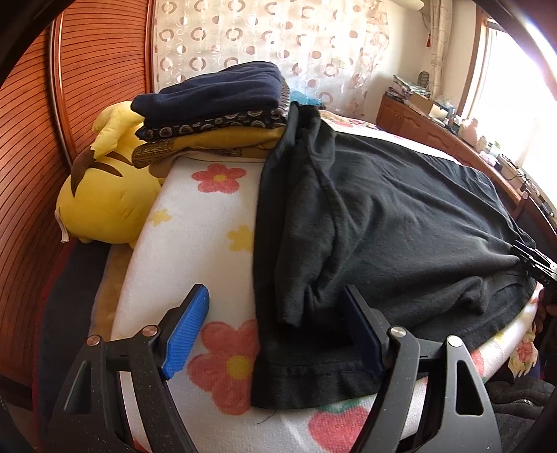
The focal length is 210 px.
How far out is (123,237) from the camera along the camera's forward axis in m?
0.343

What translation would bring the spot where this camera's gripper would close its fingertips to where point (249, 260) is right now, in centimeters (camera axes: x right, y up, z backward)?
(-1.5, 1.8, -1.0)

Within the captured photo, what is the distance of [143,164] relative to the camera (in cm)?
20.2

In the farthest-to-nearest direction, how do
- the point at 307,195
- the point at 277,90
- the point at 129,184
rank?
the point at 129,184 → the point at 277,90 → the point at 307,195

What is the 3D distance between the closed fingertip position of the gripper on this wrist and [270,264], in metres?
0.017

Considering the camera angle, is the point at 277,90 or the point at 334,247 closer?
the point at 334,247

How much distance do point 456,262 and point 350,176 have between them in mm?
125

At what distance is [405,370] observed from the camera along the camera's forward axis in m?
0.050

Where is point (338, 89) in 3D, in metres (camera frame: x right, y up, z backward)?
(0.623, 1.397, -1.659)

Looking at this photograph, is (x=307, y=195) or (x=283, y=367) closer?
(x=283, y=367)

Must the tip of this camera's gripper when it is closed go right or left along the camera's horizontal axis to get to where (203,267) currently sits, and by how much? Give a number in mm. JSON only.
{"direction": "left", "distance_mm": 45}

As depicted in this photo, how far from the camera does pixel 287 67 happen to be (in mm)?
1497

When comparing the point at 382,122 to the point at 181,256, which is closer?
the point at 181,256

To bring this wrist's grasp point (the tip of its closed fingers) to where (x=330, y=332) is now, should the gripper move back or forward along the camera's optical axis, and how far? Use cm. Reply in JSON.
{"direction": "back", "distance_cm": 2.8}

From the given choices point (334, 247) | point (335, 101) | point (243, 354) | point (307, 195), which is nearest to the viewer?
point (243, 354)

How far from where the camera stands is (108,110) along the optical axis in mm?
325

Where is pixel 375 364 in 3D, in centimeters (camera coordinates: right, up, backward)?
(3.7, -4.7, -6.2)

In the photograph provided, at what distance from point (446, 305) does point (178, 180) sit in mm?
255

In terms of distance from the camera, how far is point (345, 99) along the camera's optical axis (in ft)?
5.675

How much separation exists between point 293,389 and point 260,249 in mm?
90

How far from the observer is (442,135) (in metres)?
1.120

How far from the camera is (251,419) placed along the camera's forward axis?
0.253 feet

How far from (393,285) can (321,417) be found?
0.295 feet

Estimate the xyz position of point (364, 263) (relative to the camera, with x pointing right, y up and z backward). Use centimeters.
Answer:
(5.8, -1.8, -12.9)

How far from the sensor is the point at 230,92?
0.175m

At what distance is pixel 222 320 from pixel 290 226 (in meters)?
0.070

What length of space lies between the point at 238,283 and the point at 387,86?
2.476 m
